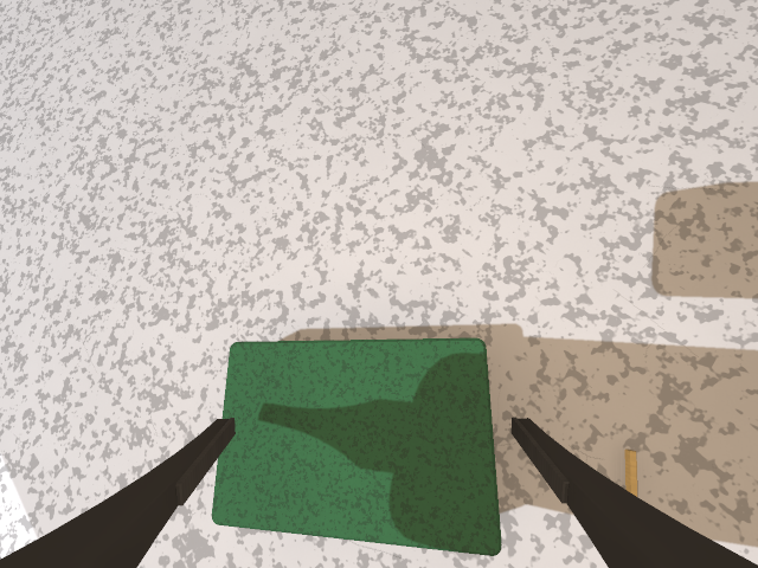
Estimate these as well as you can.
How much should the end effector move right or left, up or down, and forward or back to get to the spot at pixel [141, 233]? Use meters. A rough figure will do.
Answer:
About 0.14 meters to the left, 0.07 meters up and 0.09 meters forward.
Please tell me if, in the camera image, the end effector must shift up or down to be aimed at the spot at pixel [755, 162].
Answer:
It's up.
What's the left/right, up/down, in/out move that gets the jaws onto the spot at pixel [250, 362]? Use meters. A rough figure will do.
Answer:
The spot at pixel [250, 362] is 0.05 meters to the left, 0.02 meters up and 0.02 meters forward.
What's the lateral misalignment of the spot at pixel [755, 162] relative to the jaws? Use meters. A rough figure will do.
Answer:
Just about 0.16 meters to the right.
